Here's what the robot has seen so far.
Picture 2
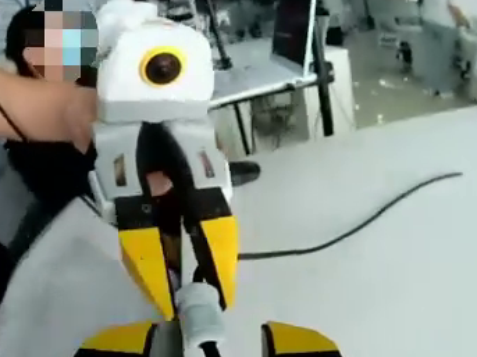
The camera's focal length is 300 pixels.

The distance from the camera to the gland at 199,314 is 4.7 inches.
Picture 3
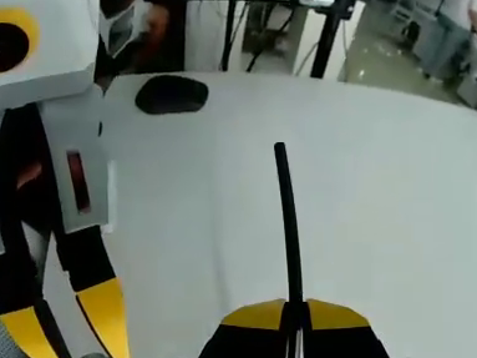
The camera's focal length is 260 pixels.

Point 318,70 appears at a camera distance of 22.2 inches.
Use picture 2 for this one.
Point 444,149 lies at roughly 21.2 inches from the camera.
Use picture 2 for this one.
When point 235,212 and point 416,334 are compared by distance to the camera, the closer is point 416,334.
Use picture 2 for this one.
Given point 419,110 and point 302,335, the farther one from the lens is point 419,110.
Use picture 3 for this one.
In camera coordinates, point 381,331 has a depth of 6.7 inches.
